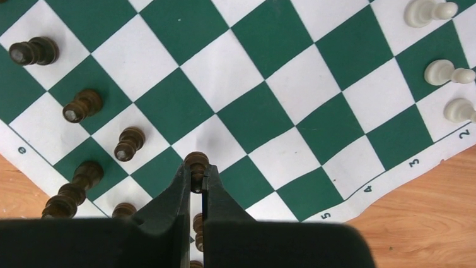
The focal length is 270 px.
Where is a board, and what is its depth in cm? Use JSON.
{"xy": [264, 76], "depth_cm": 16.9}
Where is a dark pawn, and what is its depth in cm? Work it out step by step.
Position in the image: (36, 51)
Edges: (9, 51), (58, 50)
Size in the image = √((58 − 9)² + (51 − 50)²) = 49 px
True size ≈ 2.6 cm
Depth = focal length × true size ÷ size in the image = 270 × 2.6 ÷ 49 = 14.3 cm
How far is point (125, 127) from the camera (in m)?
0.178
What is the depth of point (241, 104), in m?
0.175
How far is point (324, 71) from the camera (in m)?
0.170
